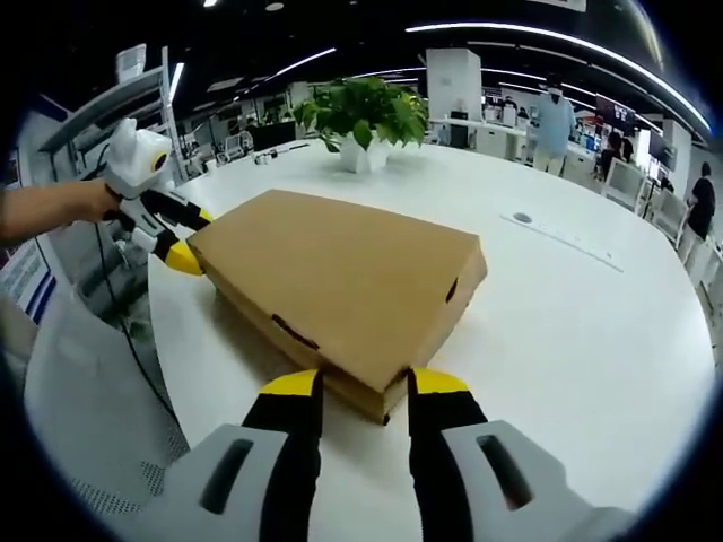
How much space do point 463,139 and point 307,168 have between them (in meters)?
4.11

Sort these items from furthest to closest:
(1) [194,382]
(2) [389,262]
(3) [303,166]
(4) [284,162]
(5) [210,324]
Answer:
1. (4) [284,162]
2. (3) [303,166]
3. (5) [210,324]
4. (1) [194,382]
5. (2) [389,262]

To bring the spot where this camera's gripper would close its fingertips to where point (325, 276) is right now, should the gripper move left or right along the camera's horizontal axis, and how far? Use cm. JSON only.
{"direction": "left", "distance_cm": 3.6}

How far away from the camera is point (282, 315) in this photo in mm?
134

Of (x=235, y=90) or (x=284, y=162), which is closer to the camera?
(x=284, y=162)

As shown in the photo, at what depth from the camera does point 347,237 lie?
19.0 centimetres

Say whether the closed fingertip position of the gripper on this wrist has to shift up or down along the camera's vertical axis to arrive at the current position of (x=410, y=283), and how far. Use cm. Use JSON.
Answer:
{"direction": "up", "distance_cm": 4.5}

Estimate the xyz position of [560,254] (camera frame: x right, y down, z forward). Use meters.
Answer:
(0.329, -0.021, 0.294)

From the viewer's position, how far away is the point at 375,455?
13.6 cm

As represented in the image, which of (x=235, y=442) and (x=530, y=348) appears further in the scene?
(x=530, y=348)

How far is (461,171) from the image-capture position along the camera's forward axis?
0.64 meters

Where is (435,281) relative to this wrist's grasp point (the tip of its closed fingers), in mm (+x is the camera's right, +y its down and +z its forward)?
(33, -47, 13)

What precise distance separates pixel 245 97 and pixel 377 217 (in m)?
6.86

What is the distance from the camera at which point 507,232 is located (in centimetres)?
35.6

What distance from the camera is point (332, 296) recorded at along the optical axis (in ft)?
0.47

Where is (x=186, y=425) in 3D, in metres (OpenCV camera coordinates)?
(-0.171, 0.154, 0.144)

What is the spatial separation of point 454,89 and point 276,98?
4.40 meters

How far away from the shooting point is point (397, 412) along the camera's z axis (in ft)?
0.54

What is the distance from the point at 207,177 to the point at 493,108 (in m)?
5.33

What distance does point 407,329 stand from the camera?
4.65 inches

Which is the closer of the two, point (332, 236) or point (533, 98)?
point (332, 236)

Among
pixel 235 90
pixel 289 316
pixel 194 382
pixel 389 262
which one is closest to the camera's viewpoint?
pixel 289 316

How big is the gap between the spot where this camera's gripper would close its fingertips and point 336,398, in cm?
8.0

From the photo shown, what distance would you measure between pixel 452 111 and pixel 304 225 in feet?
17.56

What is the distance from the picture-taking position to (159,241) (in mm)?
183

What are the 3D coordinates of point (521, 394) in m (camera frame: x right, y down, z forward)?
(0.140, 0.113, 0.153)

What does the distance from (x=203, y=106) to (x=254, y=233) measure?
689.0 centimetres
